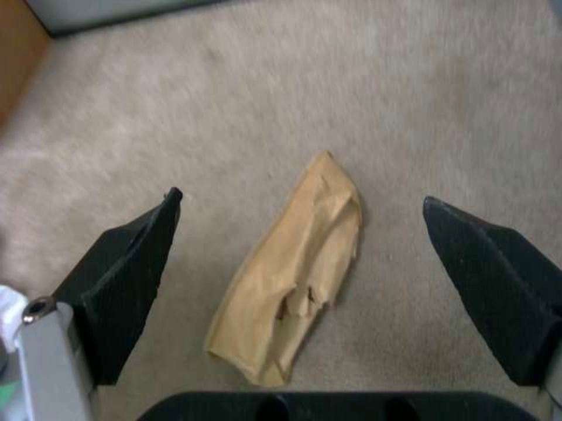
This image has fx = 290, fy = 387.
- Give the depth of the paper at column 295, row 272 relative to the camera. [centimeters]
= 24.0
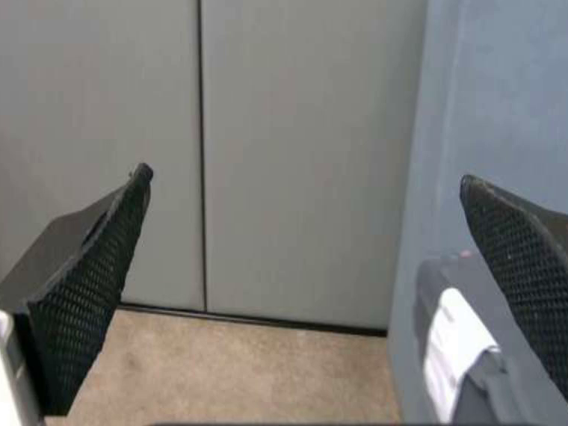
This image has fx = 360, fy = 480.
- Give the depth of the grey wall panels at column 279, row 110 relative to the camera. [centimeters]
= 69.0
